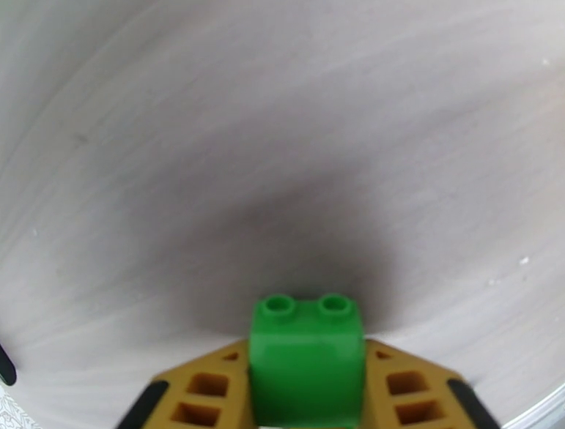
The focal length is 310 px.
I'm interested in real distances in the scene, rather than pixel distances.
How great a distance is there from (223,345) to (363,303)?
0.174 ft

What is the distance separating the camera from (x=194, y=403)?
0.192ft

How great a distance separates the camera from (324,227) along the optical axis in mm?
84

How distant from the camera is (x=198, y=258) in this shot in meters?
0.091

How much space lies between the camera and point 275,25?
0.213 ft

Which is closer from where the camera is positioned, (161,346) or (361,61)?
(361,61)

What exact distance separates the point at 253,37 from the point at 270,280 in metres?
0.068

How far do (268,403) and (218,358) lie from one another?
0.019 metres

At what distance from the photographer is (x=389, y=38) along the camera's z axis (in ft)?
0.209

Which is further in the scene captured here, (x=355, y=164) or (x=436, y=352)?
(x=436, y=352)

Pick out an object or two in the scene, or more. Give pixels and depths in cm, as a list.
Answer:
- desk [287,140]: 7.6 cm
- green brick [305,363]: 7.0 cm

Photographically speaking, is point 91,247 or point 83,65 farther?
point 91,247

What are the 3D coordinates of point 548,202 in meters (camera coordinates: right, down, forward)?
(0.093, -0.003, 0.075)

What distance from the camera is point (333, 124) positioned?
7.4 cm

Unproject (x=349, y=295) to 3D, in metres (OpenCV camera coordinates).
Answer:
(0.021, 0.025, 0.092)

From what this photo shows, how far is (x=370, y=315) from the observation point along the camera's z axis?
0.095 metres

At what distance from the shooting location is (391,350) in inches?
3.02

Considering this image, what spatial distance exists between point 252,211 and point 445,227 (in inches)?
2.23
